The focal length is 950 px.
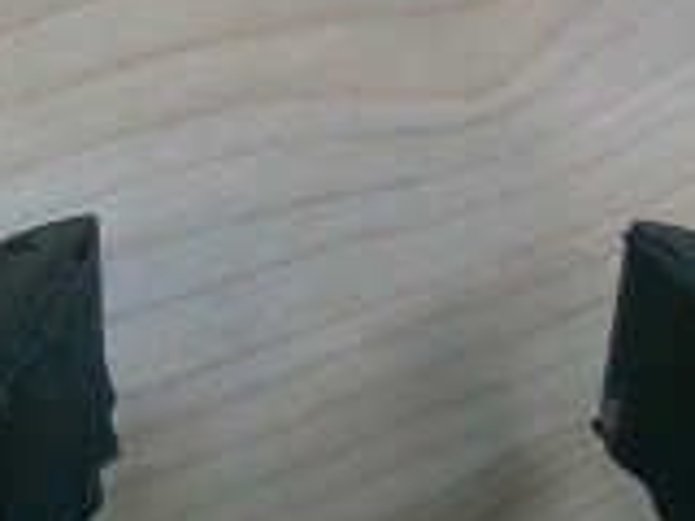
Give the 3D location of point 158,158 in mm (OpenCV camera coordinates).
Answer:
(-27, -14, 132)

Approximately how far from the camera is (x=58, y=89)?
5.33 inches

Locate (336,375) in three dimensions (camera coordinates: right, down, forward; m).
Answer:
(-0.002, 0.015, 0.121)

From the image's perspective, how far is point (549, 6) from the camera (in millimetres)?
148

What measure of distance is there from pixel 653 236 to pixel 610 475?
0.122 ft

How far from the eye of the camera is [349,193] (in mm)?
132

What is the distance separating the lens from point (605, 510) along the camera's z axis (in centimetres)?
11.8

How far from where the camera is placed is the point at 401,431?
0.12m

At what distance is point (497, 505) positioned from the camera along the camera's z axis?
0.383 feet

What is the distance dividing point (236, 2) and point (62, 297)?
0.07 m

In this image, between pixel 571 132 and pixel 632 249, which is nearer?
pixel 632 249

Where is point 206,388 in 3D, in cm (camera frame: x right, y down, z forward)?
(-1.8, 1.6, 11.9)

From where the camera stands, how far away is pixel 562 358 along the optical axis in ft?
0.41

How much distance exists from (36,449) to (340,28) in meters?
0.09

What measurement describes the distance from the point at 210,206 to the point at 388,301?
0.03 metres

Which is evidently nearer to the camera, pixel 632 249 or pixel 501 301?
pixel 632 249

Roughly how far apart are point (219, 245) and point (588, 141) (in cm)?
5.5

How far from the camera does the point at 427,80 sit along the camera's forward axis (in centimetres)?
14.1

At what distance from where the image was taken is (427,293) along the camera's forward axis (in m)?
0.13

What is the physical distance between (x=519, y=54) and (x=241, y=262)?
54 millimetres
